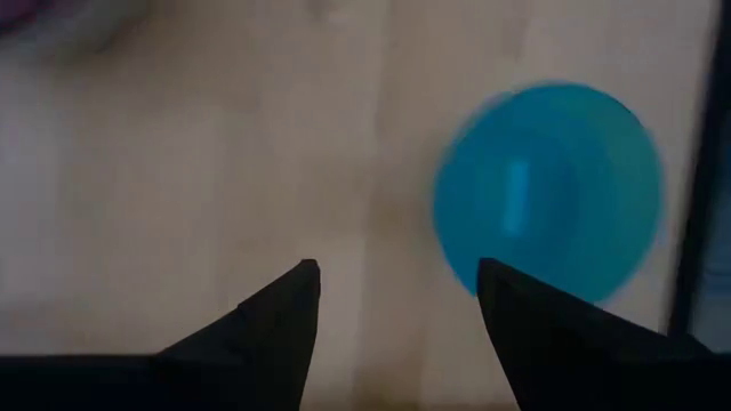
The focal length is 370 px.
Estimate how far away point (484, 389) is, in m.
0.243
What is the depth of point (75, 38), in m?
0.198
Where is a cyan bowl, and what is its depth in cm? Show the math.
Position in the image: (548, 187)
Edges: (435, 182), (662, 199)
Size in pixels = √((662 - 435)² + (199 - 182)²) = 228 px
Real size ≈ 14.3 cm
Distance = focal length · real size / size in pixels = 370 · 14.3 / 228 = 23.2 cm
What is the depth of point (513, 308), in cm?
8.4
